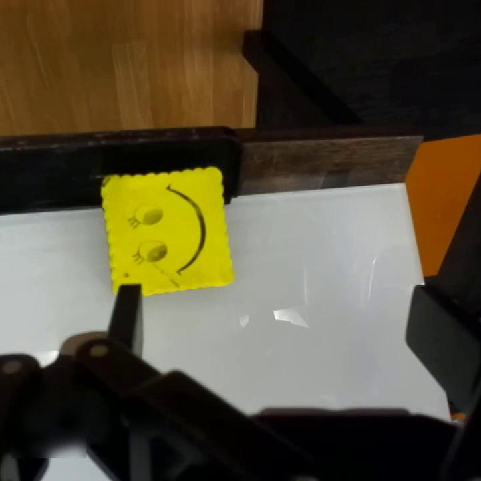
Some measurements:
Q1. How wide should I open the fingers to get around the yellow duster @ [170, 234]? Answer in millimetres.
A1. Around 50 mm, I'd say.

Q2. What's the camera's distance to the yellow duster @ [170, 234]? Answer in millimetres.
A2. 203 mm.

